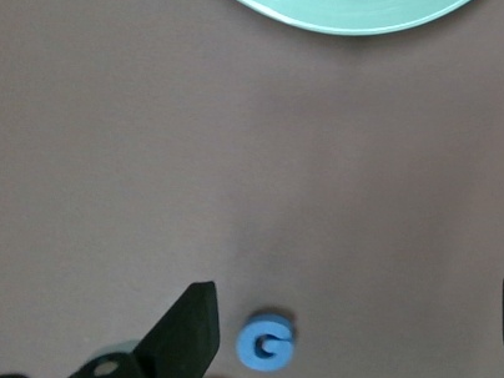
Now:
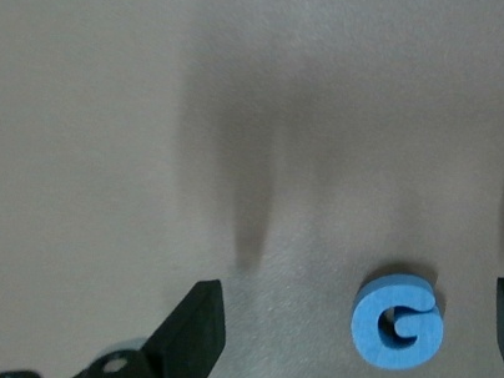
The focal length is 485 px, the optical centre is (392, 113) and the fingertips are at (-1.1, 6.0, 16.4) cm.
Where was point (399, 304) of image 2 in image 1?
[268, 333]
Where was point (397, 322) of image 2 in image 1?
[265, 343]
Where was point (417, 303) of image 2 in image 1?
[278, 334]
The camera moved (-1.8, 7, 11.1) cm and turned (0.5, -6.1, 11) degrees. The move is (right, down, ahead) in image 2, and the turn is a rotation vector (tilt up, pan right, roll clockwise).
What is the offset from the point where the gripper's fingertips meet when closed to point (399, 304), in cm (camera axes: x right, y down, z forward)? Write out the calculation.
Same point in image 1: (268, 333)
Lens distortion: small
With the camera's turn undone = (268, 333) rotated by (-0.5, 6.1, -11) degrees = (365, 349)
Parallax in y = 349 - 304 = 45 px
Pixels from centre = 349 - 113 = 236 px
Depth = (focal length * move down - pixels from centre * move ahead) / parallax = (485 * 7 - 236 * 11.1) / 45 = (3395 - 2619.6) / 45 = 775.4 / 45 = 17.2 cm
Right of the camera = (x - centre x) * depth / focal length = (399 - 392) * 17.2 / 485 = 0.2 cm
Down from the camera = (y - centre y) * depth / focal length = (304 - 113) * 17.2 / 485 = 6.8 cm
Offset = (right, down, depth) - fingertips = (0.2, 6.8, 17.2) - (-1.1, 6.0, 16.4) = (1.3, 0.8, 0.8) cm
If I closed now, would that point be between the fingertips? maybe
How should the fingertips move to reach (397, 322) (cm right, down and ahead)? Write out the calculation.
Same point in image 1: (265, 343)
Lens distortion: small, but the point shifts too little to triangulate reliably
Estimated depth ~ 16.4 cm
Right of the camera = (x - centre x) * depth / focal length = (397 - 392) * 16.4 / 485 = 0.2 cm
Down from the camera = (y - centre y) * depth / focal length = (322 - 113) * 16.4 / 485 = 7.1 cm
Offset = (right, down, depth) - fingertips = (0.2, 7.1, 16.4) - (-1.1, 6.0, 16.4) = (1.3, 1.1, 0.0) cm
If I closed now, would that point be between the fingertips? maybe
